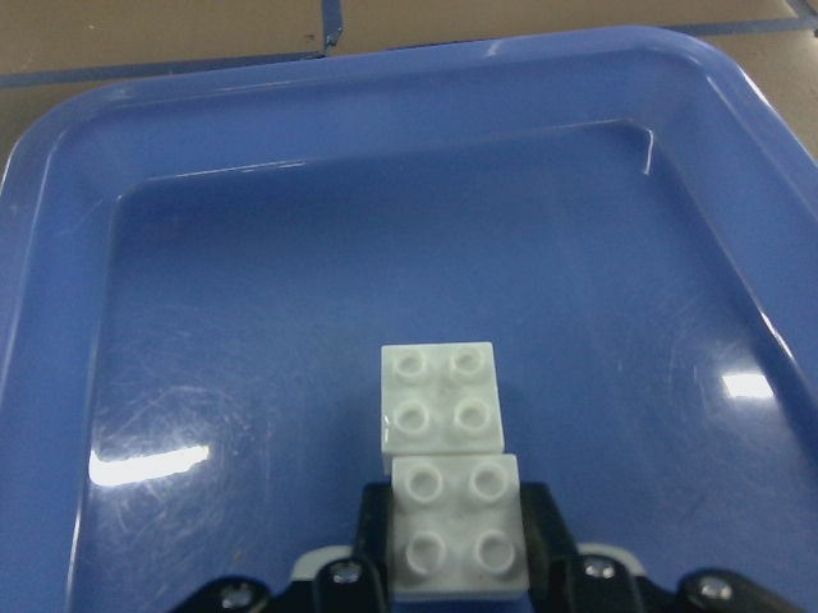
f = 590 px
Question: How far apart are the jaw tips and the white block near (458, 542)? Round it. Tell me briefly.
Answer: Measured at the fingertips, my distance to the white block near (458, 542) is 0.02 metres.

